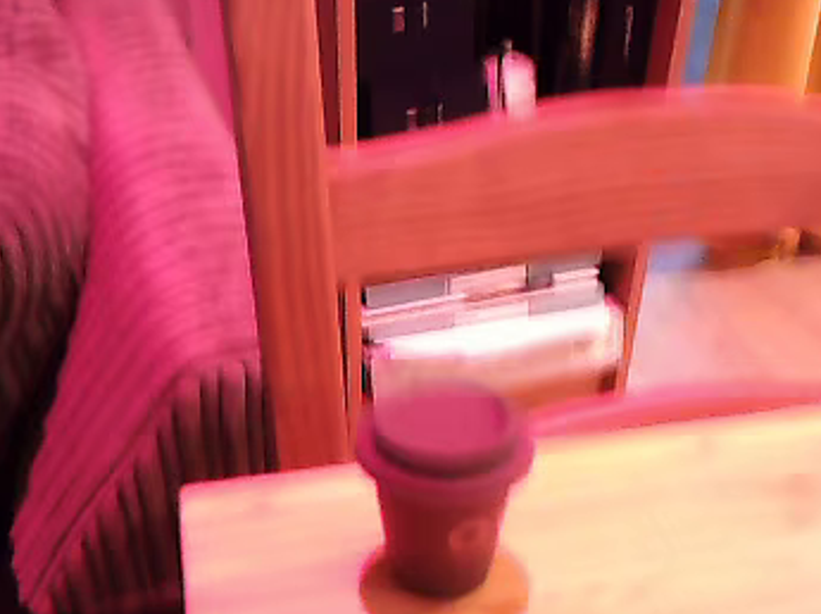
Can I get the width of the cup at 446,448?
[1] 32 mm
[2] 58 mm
1
